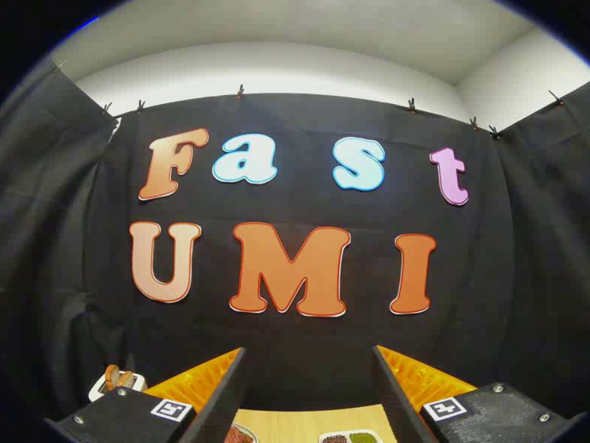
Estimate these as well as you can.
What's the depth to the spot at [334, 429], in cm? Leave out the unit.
41.3
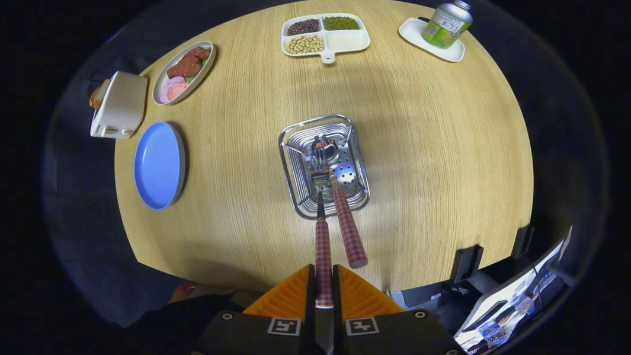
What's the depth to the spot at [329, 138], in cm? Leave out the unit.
26.8
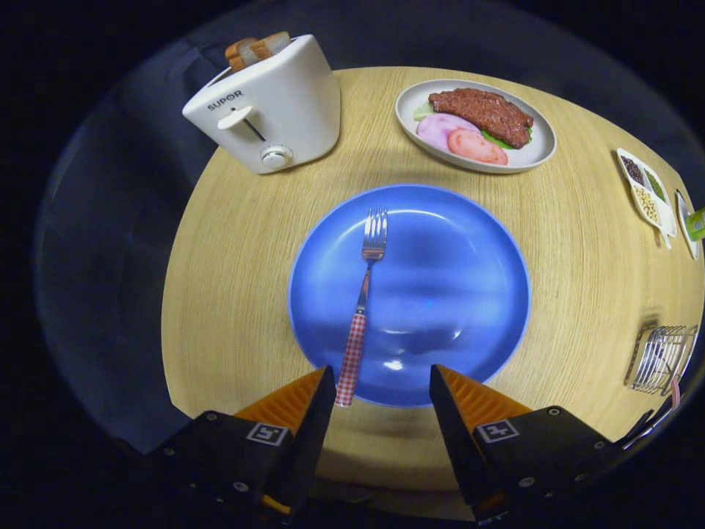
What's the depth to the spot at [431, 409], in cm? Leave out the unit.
18.6
